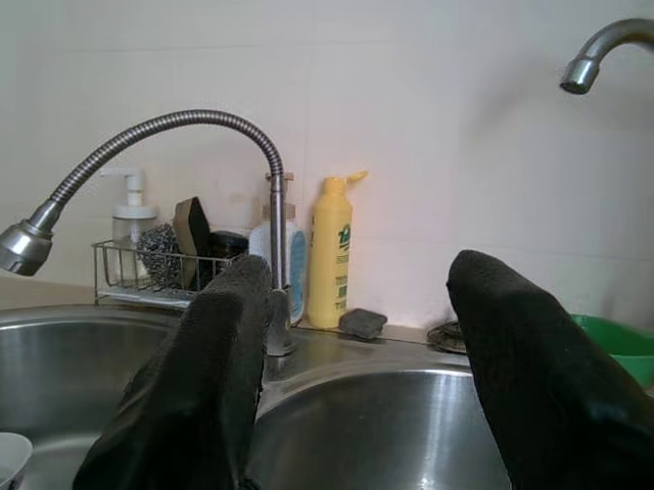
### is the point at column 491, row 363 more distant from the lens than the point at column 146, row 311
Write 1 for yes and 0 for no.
0

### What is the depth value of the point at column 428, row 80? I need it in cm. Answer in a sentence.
Measured from the camera, the point at column 428, row 80 is 49.8 cm away.

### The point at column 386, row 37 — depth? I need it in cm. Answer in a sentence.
The point at column 386, row 37 appears at a camera distance of 50.3 cm.

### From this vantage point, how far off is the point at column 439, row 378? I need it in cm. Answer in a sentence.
In camera coordinates, the point at column 439, row 378 has a depth of 42.6 cm.

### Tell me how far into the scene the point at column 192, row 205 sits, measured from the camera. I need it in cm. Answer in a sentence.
Seen from the camera, the point at column 192, row 205 lies at a depth of 51.8 cm.

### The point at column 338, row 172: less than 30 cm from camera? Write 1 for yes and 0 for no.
0

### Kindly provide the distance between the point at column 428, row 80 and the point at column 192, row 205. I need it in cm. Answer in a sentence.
The segment joining the point at column 428, row 80 and the point at column 192, row 205 has a length of 32.9 cm.

